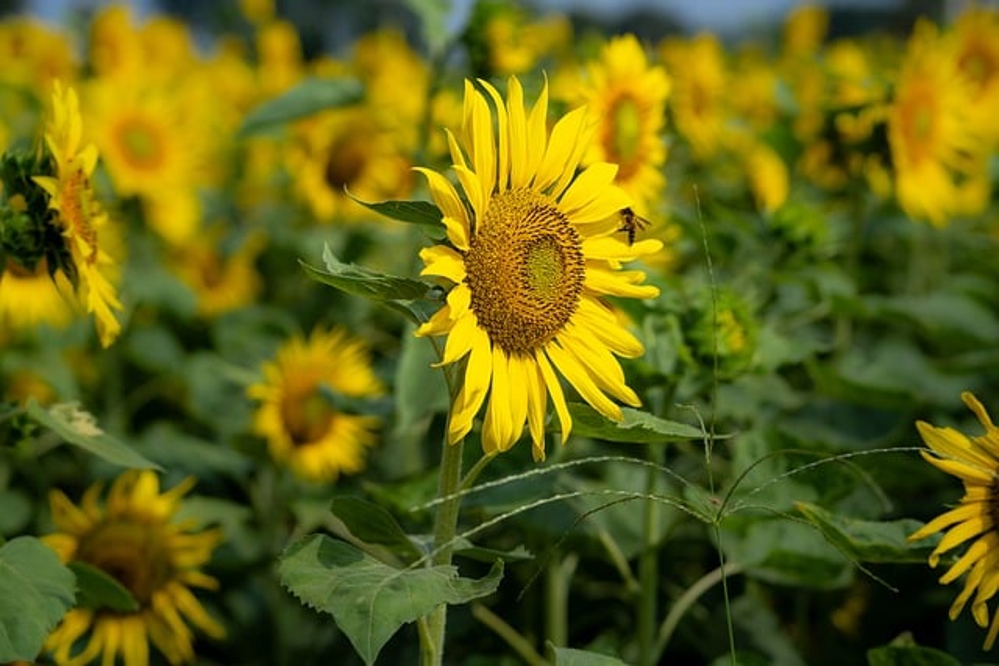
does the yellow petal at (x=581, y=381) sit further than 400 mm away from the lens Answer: yes
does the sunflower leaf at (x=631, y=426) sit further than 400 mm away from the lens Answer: yes
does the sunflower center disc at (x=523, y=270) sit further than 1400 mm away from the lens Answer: no
